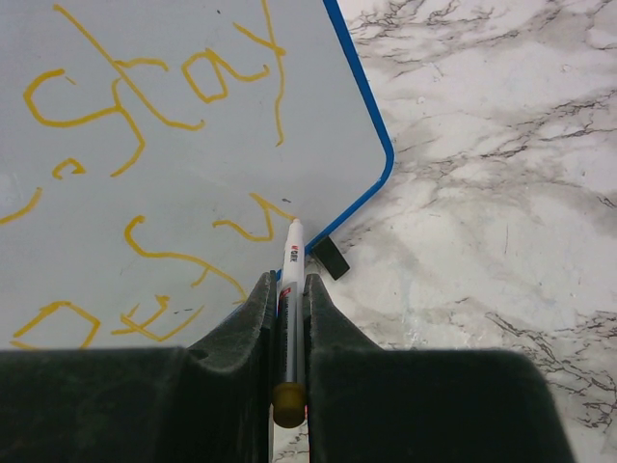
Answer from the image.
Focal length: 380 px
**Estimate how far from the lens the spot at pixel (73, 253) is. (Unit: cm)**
Around 16.0 centimeters.

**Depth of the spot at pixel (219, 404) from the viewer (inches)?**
Around 2.0 inches.

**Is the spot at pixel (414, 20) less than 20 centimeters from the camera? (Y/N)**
N.

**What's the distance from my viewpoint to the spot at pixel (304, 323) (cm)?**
Around 10.1 centimeters.

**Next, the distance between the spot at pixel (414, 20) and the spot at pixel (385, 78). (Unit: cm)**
Around 6.3 centimeters.

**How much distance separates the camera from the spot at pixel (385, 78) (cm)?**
Around 29.5 centimeters.

